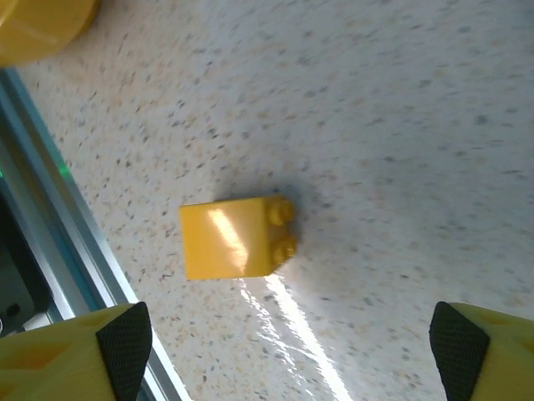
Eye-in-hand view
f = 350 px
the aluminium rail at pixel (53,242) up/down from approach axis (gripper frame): down: 47 millimetres
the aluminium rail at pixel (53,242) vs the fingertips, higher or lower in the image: higher
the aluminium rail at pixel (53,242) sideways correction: left: 142 millimetres
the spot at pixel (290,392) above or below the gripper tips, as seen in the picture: below
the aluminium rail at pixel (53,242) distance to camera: 207 millimetres
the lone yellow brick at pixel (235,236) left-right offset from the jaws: left: 22 millimetres
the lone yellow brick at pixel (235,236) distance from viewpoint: 140 millimetres
